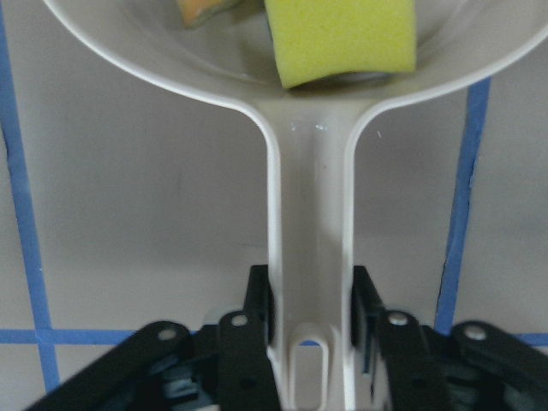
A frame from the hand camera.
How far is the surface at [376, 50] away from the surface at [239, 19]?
6.7cm

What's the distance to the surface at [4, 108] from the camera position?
20.7cm

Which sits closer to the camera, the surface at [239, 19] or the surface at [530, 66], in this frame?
the surface at [239, 19]

